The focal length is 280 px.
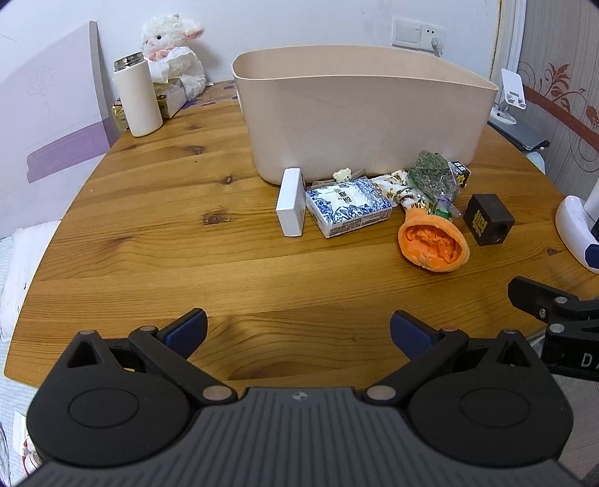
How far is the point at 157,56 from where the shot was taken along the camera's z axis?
17.65 inches

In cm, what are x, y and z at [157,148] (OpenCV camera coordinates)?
(-22.3, -14.8, 37.8)

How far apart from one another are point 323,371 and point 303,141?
18.9 centimetres

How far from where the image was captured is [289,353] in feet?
0.554

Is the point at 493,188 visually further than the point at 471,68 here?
No

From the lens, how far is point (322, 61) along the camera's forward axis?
0.350 metres

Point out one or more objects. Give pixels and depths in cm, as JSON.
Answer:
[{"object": "white thermos", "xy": [137, 99], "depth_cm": 36.8}, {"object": "plush lamb", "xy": [173, 52], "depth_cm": 44.6}, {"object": "blue-patterned tissue pack", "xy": [347, 212], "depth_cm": 22.5}, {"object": "rolled orange sock", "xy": [433, 243], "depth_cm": 20.4}, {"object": "dark cube", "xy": [486, 219], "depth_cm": 20.7}, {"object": "patterned cloth", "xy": [397, 187], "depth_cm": 24.5}]

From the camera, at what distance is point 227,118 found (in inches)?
16.91

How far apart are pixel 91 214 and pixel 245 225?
0.215 m

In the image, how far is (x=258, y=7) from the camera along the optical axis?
490 millimetres

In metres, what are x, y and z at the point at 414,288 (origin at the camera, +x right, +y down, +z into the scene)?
(0.087, 0.034, 0.197)

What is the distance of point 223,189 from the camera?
288 mm

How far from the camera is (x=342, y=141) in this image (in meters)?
0.247

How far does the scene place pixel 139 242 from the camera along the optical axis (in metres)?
0.241

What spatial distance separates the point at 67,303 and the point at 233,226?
185 mm

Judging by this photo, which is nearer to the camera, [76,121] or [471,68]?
[76,121]

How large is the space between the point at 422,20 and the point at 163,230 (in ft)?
2.691

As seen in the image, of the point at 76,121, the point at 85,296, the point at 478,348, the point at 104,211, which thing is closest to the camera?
the point at 478,348
